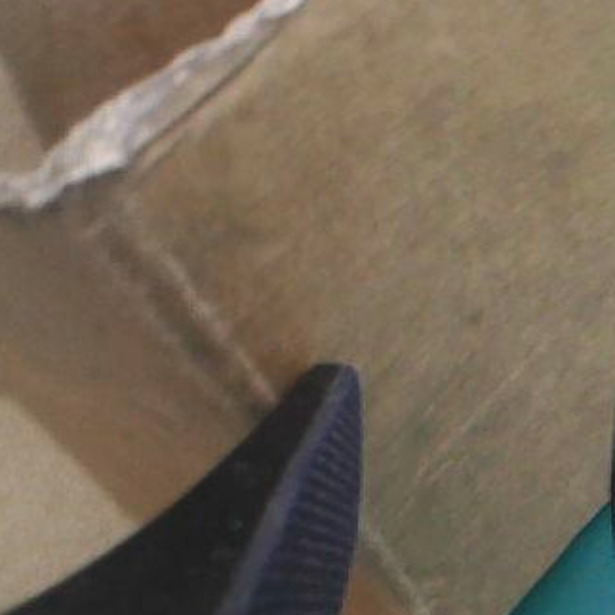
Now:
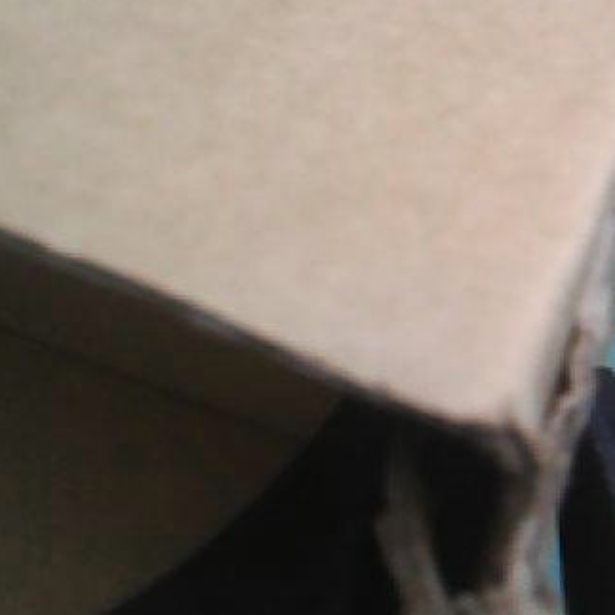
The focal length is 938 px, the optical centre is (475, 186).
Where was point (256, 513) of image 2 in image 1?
on the gripper
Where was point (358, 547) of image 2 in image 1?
on the gripper
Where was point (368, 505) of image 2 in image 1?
on the gripper
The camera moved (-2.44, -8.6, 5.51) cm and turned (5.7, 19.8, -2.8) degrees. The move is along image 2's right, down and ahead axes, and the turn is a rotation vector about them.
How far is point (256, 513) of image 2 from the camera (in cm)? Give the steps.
Same point in image 1: it moves with the camera, so can't triangulate
Depth by eye ≈ 8.3 cm
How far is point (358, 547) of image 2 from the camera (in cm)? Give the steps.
Same point in image 1: it moves with the camera, so can't triangulate
Depth by eye ≈ 8.1 cm
